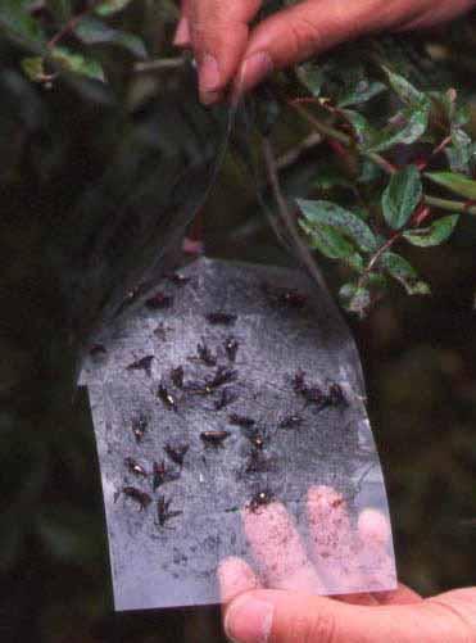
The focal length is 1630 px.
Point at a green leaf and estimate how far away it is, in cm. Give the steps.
Location: (338, 222)
Endpoints: (297, 202), (376, 241)
Span in the image = √((376 - 297)² + (241 - 202)²) = 88 px
Actual span ≈ 3.6 cm
Depth = focal length · actual span / span in the image = 1630 · 3.6 / 88 = 66.7 cm
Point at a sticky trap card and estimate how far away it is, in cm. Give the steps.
Location: (231, 434)
Endpoints: (218, 601), (231, 265)
Span in the image = √((231 - 218)² + (601 - 265)²) = 336 px
Actual span ≈ 14.4 cm
Depth = focal length · actual span / span in the image = 1630 · 14.4 / 336 = 69.9 cm
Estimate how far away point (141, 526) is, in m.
0.667
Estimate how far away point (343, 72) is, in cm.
67.6
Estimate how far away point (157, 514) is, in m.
0.671
